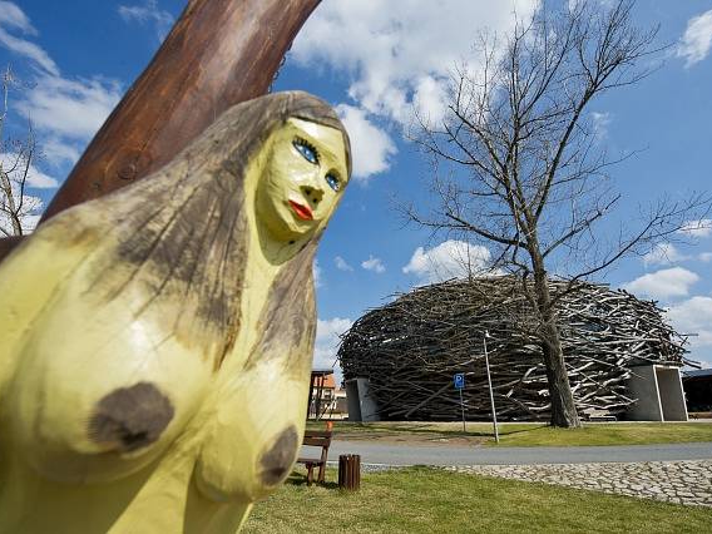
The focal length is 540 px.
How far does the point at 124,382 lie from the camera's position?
101 cm

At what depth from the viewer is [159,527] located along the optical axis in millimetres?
1176

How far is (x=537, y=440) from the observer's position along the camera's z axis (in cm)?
1498

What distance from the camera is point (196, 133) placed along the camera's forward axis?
5.47 ft

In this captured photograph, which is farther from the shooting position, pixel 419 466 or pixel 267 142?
pixel 419 466

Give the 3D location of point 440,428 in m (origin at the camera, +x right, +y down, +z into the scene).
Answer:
(3.16, 6.01, 19.93)

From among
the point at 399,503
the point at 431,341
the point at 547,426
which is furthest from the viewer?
the point at 431,341

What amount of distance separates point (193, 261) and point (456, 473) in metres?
9.83

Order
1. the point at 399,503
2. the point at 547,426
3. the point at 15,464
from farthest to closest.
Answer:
the point at 547,426 > the point at 399,503 > the point at 15,464

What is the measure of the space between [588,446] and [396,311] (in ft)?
47.6

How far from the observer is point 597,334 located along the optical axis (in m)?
23.7

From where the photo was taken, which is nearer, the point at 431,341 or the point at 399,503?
the point at 399,503

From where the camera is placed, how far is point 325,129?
1.52 m

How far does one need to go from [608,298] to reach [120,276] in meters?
27.5

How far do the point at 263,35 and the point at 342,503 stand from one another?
7175 millimetres

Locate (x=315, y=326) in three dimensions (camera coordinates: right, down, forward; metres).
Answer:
(-0.12, 0.17, 1.55)

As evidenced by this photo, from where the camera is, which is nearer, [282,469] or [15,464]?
[15,464]

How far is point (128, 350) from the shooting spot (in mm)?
1033

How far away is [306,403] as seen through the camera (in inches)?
52.7

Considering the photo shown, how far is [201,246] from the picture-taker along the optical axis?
1220 millimetres

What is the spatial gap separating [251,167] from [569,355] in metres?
24.2

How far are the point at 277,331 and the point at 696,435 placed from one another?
17.6 metres

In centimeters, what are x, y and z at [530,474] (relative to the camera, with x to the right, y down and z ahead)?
(328, 389, 998)
